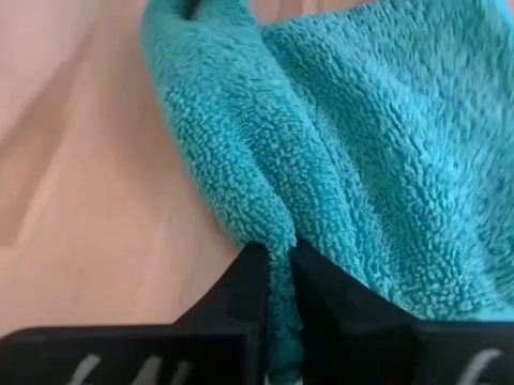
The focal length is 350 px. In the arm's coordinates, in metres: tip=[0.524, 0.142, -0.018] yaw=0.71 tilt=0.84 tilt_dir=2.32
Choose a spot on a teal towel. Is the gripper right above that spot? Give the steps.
Teal towel: pixel (266, 218)
Going straight down, the gripper lands at: (277, 252)
Error right in the picture ≈ -0.004 m
Error up in the picture ≈ 0.006 m
Picture right, in the arm's axes = (cos(yaw), sin(yaw)) = (cos(0.71), sin(0.71)) = (0.758, 0.652)
Picture up, in the arm's axes = (-sin(yaw), cos(yaw)) = (-0.652, 0.758)
Move = error right × picture right + error up × picture up = -0.004 × (0.758, 0.652) + 0.006 × (-0.652, 0.758) = (-0.007, 0.002) m
Goal = tip + move = (0.524, 0.142) + (-0.007, 0.002) = (0.517, 0.144) m
Distance to move = √((-0.007)² + 0.002²) = 0.007 m
Lined up (within 0.02 m)? 0.007 < 0.02, so yes
